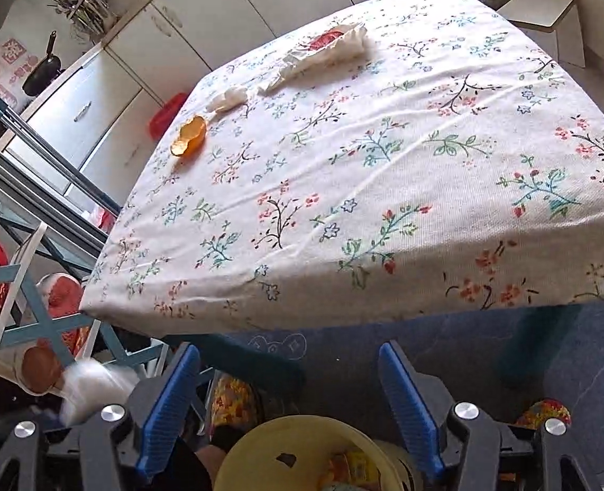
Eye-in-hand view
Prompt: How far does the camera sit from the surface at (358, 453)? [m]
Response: 0.393 metres

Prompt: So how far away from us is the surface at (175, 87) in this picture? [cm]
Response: 144.1 centimetres

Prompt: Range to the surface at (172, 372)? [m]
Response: 0.095 metres

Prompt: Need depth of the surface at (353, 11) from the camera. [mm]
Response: 407 millimetres

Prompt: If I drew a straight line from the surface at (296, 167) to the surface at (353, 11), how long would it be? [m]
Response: 0.367 metres

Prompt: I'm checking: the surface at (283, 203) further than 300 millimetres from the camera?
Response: no

